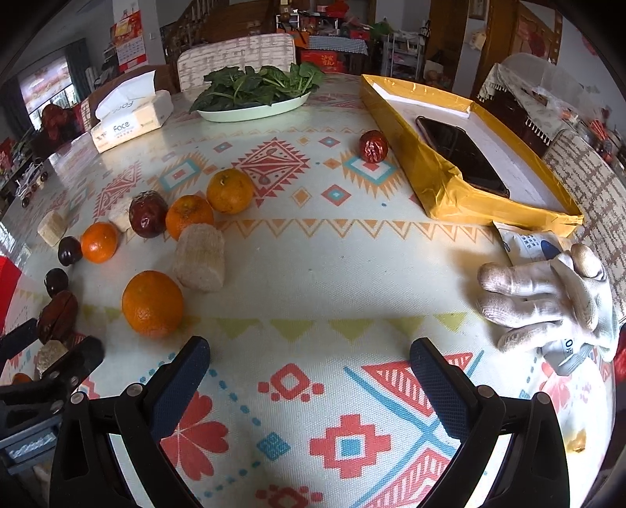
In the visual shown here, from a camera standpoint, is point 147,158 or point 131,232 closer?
point 131,232

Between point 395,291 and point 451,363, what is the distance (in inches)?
2.09

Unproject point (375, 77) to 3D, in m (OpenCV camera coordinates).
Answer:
(0.107, -0.312, 0.286)

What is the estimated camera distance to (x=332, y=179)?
186mm

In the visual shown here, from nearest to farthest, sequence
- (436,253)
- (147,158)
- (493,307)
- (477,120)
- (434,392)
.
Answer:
1. (434,392)
2. (493,307)
3. (436,253)
4. (147,158)
5. (477,120)

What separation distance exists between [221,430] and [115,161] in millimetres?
371

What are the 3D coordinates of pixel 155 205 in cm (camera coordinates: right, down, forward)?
(-10.7, -4.5, 13.8)

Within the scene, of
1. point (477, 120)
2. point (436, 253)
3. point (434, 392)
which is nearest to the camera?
point (434, 392)

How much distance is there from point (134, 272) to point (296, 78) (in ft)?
0.972

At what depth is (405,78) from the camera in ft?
8.050

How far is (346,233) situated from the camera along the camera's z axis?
154 millimetres

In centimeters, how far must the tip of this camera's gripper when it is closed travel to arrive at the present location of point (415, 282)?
6.9

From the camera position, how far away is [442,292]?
0.427ft

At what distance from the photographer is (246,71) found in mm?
246

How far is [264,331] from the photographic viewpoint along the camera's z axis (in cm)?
12.0

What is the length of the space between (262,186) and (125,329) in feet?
0.482

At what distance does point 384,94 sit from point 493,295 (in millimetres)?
369

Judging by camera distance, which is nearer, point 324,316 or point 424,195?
point 324,316

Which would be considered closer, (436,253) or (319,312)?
(319,312)

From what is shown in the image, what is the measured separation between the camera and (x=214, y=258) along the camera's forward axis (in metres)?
0.118

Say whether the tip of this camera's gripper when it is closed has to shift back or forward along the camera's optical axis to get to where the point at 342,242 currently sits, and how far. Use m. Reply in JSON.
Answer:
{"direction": "forward", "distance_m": 0.021}

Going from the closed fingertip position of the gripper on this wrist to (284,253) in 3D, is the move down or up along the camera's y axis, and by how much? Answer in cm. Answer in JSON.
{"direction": "up", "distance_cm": 4.6}

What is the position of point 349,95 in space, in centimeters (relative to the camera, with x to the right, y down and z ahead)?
(6.8, -29.4, 32.4)

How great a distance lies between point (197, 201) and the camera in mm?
135

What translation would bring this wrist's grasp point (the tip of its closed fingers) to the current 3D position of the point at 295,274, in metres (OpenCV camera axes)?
(-0.009, -0.034, 0.008)

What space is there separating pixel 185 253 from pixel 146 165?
0.671 ft

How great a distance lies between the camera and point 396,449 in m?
0.085
